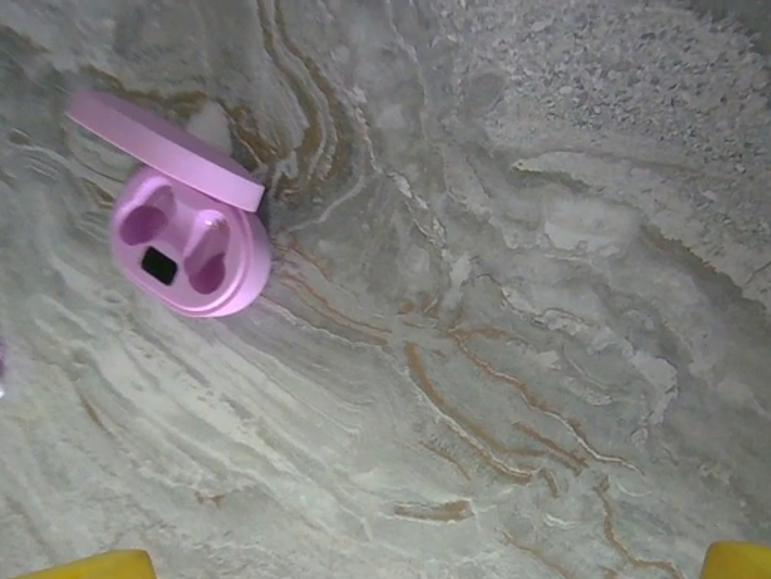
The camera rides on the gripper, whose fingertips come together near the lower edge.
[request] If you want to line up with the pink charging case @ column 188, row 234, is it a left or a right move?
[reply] left
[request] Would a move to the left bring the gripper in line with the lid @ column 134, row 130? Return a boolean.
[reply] True
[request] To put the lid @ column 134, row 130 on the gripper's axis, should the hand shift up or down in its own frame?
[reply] up
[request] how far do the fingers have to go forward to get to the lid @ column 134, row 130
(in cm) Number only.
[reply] 8.5
